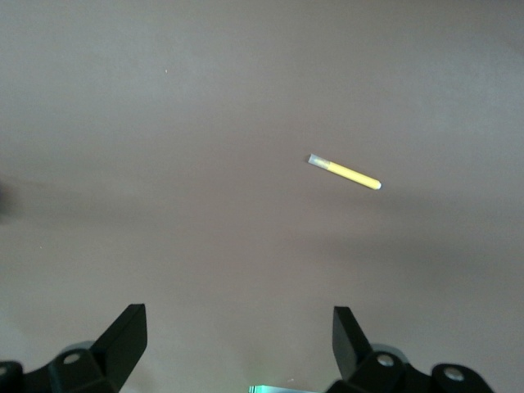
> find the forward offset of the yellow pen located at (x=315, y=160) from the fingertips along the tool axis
That'd be 40 centimetres.
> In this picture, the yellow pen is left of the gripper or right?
Right, no doubt.
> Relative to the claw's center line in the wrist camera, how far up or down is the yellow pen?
The yellow pen is 8 centimetres up.
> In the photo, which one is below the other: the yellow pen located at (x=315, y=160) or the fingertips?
In the photo, the fingertips are below the yellow pen located at (x=315, y=160).
